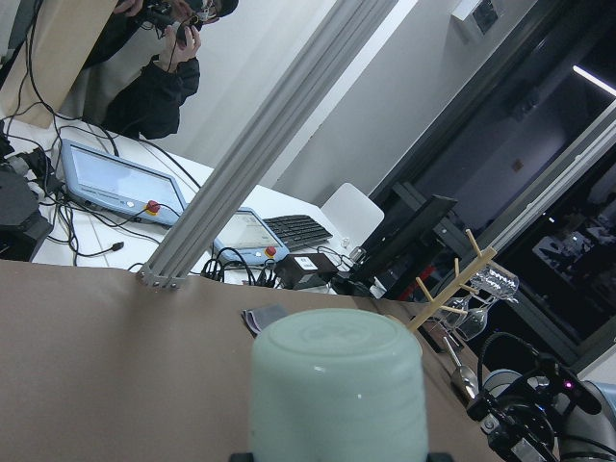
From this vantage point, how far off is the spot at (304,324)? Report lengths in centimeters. Around 15.3 cm.
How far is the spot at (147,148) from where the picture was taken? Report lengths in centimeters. Around 134.5 cm.
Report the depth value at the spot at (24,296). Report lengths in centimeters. Around 53.5 cm.
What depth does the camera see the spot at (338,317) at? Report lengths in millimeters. Around 161 mm.
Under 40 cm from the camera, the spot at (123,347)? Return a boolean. False
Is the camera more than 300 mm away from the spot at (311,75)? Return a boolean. True
